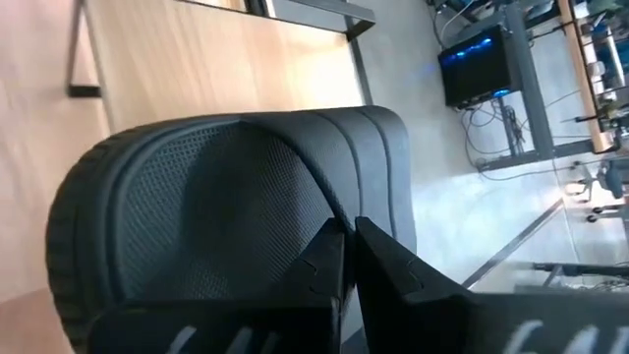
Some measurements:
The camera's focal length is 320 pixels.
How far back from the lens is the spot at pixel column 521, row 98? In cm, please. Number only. 265.8
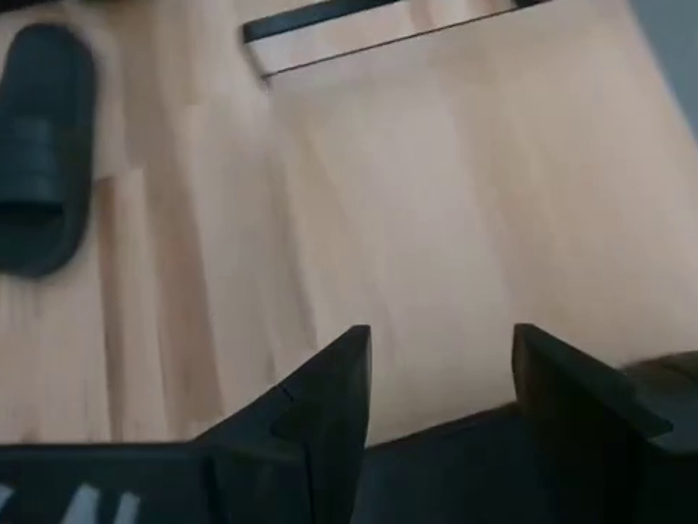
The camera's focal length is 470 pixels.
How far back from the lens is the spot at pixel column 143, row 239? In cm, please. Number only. 42.0
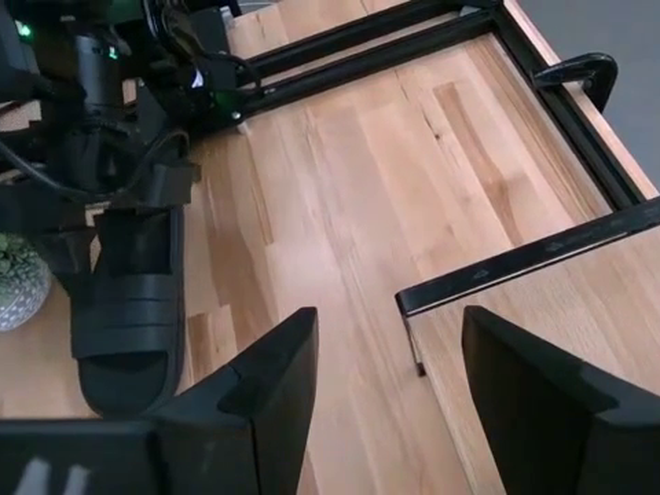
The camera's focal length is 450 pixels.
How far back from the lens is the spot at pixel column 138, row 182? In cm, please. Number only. 34.1
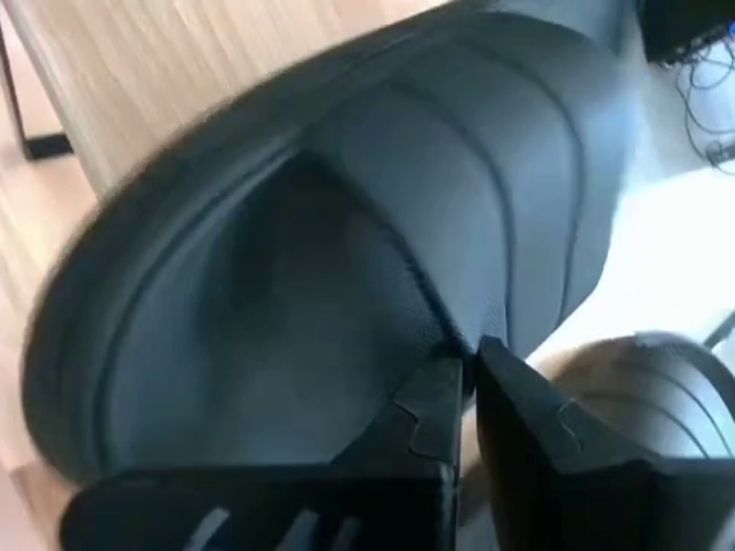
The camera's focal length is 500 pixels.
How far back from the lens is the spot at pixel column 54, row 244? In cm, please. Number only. 26.4
